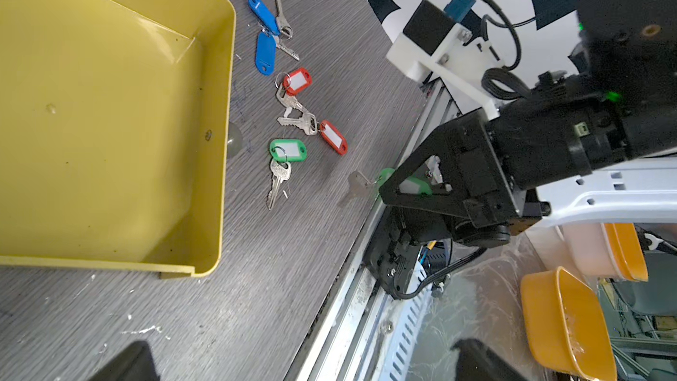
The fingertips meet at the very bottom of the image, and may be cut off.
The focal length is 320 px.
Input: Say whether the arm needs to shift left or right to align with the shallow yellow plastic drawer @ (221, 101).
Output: left
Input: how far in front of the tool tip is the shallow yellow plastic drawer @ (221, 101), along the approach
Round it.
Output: around 18 cm
